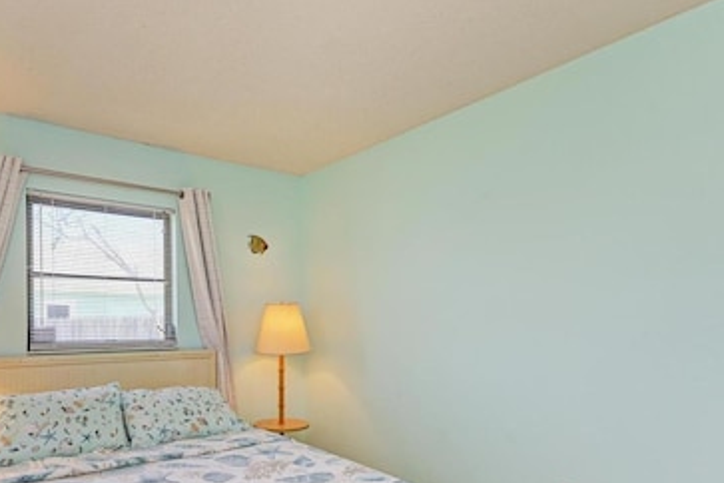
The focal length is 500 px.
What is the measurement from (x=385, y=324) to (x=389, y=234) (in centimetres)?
59

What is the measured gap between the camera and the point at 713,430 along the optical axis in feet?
6.65

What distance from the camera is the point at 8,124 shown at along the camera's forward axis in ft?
8.96

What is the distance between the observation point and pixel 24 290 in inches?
105

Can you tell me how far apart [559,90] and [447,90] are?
52 centimetres

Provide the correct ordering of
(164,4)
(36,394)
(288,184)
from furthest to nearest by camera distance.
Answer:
(288,184)
(36,394)
(164,4)

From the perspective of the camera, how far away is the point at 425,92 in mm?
2818

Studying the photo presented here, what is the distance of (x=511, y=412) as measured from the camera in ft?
8.58

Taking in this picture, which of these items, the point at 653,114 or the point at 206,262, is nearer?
the point at 653,114

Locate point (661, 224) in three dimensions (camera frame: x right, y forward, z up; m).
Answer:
(1.19, 2.27, 0.04)

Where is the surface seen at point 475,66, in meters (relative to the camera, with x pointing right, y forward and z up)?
(0.50, 2.58, 0.79)

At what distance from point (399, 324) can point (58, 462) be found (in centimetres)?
207

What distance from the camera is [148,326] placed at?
10.3 ft

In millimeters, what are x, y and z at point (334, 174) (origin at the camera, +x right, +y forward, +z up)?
(-244, 3856, 469)

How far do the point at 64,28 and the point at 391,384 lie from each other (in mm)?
2571

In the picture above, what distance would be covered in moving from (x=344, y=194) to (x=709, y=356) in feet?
7.74

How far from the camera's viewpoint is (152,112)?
110 inches

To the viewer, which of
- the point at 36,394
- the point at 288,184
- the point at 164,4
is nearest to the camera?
the point at 164,4

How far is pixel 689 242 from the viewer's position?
218 centimetres

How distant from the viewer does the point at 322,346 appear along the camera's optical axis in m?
3.79

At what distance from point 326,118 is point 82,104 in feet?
4.39

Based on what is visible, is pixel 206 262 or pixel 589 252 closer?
pixel 589 252

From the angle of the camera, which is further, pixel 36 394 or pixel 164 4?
pixel 36 394
